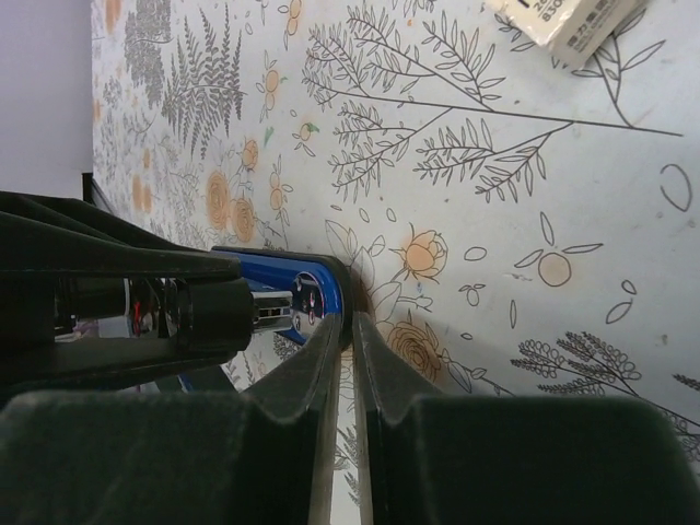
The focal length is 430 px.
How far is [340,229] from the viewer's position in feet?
0.615

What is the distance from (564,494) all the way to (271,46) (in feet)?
0.773

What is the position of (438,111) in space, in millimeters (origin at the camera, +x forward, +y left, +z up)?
(142, -29, 52)

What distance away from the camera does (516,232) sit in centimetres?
12.4

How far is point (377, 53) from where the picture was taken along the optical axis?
0.528ft

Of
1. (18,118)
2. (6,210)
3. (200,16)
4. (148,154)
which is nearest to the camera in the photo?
(6,210)

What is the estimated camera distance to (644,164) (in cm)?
9.8

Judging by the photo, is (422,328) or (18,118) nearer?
(422,328)

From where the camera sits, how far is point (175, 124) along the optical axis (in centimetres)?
34.2

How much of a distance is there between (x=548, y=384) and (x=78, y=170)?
0.745m

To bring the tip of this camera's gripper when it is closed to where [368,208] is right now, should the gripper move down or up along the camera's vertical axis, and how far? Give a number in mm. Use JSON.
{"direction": "up", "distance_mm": 43}

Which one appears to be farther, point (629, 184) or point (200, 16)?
point (200, 16)

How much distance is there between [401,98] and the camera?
6.06 inches

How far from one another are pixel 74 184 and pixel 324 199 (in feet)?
2.095

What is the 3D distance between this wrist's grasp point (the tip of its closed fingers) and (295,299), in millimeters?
40

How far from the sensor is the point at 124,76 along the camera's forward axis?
45.4 centimetres

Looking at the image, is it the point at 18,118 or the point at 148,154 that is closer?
the point at 148,154

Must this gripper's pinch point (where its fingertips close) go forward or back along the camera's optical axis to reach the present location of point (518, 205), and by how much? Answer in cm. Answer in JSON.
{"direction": "back", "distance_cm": 2.6}

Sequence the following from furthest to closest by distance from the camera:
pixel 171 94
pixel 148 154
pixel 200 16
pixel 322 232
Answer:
pixel 148 154 > pixel 171 94 > pixel 200 16 > pixel 322 232

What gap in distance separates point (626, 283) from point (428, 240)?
6.3cm

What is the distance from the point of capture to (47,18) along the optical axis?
56.4 centimetres

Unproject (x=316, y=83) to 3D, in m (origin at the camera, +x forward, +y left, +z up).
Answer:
(0.192, 0.015, 0.082)

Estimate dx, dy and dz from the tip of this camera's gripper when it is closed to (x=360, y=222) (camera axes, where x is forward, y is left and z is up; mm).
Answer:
(28, -5, 38)

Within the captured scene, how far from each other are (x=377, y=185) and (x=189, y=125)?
21.1 cm

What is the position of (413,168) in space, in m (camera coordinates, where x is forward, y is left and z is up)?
(0.152, -0.022, 0.035)

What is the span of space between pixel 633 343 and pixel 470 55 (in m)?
0.093

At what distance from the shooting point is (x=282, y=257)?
0.193 m
